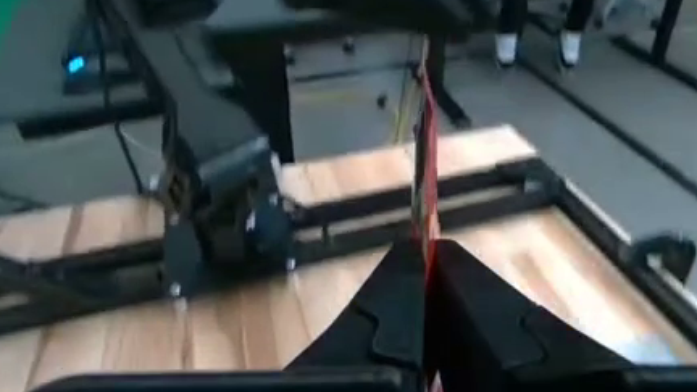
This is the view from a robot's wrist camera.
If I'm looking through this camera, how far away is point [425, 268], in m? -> 0.089m
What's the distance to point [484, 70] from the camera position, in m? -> 3.022m
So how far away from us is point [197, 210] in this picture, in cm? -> 47.1cm
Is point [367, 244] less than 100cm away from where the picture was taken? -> Yes
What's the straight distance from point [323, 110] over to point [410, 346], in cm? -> 258.9cm
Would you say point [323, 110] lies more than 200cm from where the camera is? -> Yes
